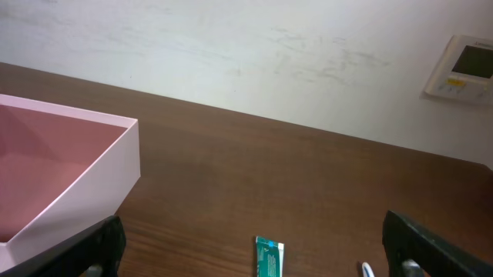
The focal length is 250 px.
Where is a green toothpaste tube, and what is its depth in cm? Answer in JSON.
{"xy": [269, 248], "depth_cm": 28.4}
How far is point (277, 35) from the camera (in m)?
0.55
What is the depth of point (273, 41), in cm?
55.1
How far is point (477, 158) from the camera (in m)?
0.62
